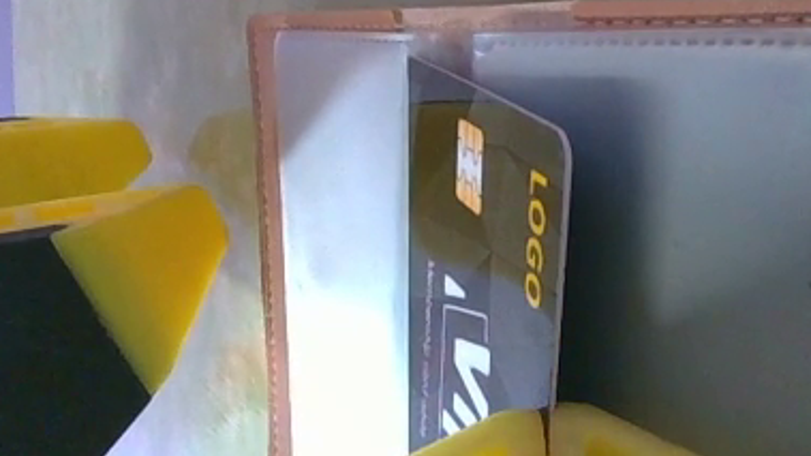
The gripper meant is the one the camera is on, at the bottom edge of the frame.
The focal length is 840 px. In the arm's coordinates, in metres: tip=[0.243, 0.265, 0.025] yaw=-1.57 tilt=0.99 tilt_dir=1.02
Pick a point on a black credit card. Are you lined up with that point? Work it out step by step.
Black credit card: pixel (488, 163)
Where the gripper would land if it went straight down: (630, 424)
Error right in the image: about -0.015 m
Error up in the image: about 0.032 m
Image right, in the arm's axes = (cos(yaw), sin(yaw)) = (cos(-1.57), sin(-1.57)) = (0.001, -1.000)
Image up, in the arm's axes = (-sin(yaw), cos(yaw)) = (1.000, 0.001)
Move = error right * image right + error up * image up = -0.015 * (0.001, -1.000) + 0.032 * (1.000, 0.001) = (0.032, 0.015) m
Target = tip + move = (0.243, 0.265) + (0.032, 0.015) = (0.275, 0.280) m
Distance to move = sqrt(0.032^2 + 0.015^2) = 0.035 m
Lined up (within 0.02 m)? 0.035 >= 0.02, so no
